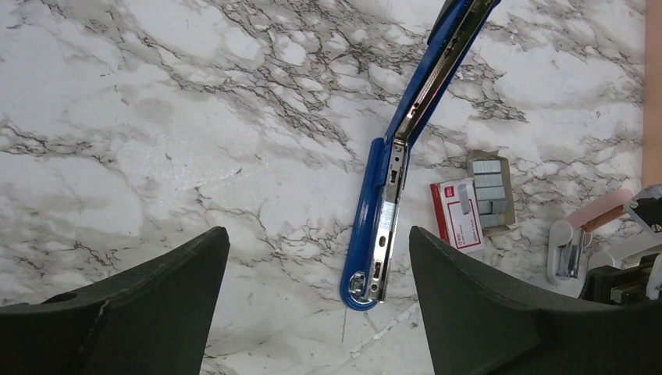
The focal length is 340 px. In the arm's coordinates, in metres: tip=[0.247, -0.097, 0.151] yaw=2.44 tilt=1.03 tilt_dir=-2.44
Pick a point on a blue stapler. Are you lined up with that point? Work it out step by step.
Blue stapler: pixel (354, 289)
Going straight down, the gripper lands at: (279, 236)
Gap right in the image ≈ 0.063 m
Gap up in the image ≈ -0.045 m
Image right, in the arm's axes = (cos(yaw), sin(yaw)) = (cos(2.44), sin(2.44)) = (-0.764, 0.645)
Image up, in the arm's axes = (-sin(yaw), cos(yaw)) = (-0.645, -0.764)
Move = gap right × image right + gap up × image up = 0.063 × (-0.764, 0.645) + (-0.045) × (-0.645, -0.764) = (-0.019, 0.075) m
Goal = tip + move = (0.247, -0.097) + (-0.019, 0.075) = (0.228, -0.022) m
Distance to move = √((-0.019)² + 0.075²) = 0.077 m
Lined up (within 0.02 m)? 0.077 ≥ 0.02, so no
